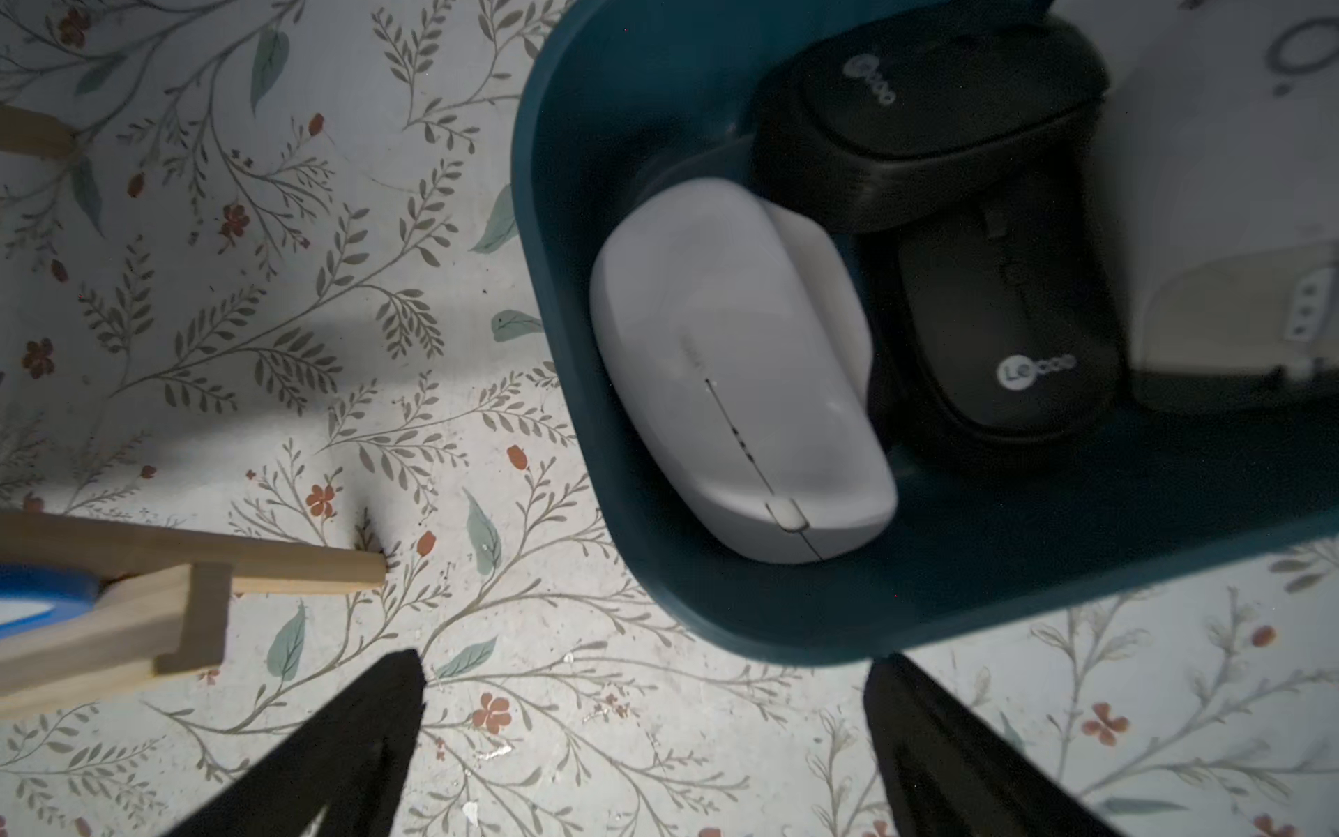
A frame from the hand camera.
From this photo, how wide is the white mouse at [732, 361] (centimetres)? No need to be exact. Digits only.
7

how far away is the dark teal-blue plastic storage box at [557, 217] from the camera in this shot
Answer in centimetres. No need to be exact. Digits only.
13

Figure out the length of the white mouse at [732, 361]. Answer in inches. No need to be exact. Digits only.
4

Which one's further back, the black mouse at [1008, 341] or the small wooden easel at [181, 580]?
black mouse

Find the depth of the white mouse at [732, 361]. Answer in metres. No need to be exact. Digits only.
0.11

